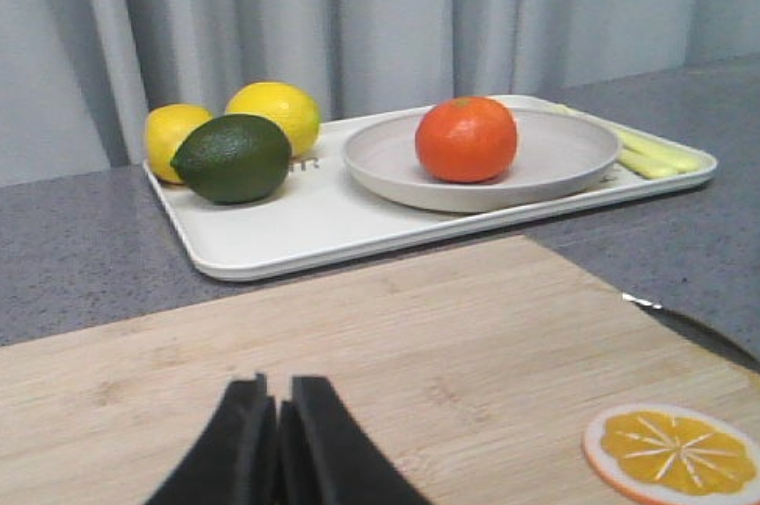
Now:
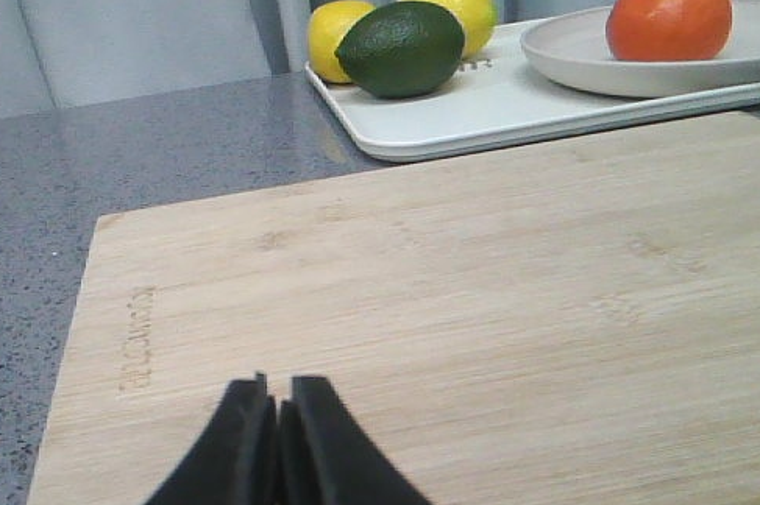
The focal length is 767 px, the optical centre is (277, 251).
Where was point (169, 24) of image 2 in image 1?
[2, 121]
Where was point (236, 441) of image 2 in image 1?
on the gripper
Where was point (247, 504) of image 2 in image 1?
on the gripper
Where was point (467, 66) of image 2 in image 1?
[296, 166]
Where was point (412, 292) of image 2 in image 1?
hidden
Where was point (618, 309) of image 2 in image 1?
[418, 467]
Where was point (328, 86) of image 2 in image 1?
[166, 188]
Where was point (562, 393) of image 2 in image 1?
out of view
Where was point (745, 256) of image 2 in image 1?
[520, 403]
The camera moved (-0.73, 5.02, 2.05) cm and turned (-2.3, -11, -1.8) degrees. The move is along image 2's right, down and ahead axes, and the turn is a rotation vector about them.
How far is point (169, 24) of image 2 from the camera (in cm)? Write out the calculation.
In image 1: (2, 121)
Lens distortion: small
Without the rotation = (2, 121) rotated by (2.3, 11, 1.8) degrees = (162, 90)
Disparity in y = 90 - 24 = 66 px
Pixels from centre = 90 - 251 = -161 px
Depth = (focal length × move down - pixels from centre × move ahead) / disparity = (767 × 5.02 - (-161) × 2.05) / 66 = (3850.34 - (-330.05)) / 66 = 4180.39 / 66 = 63.3 cm
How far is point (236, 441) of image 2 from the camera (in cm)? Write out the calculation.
In image 1: it moves with the camera, so can't triangulate
Depth ≈ 9.2 cm
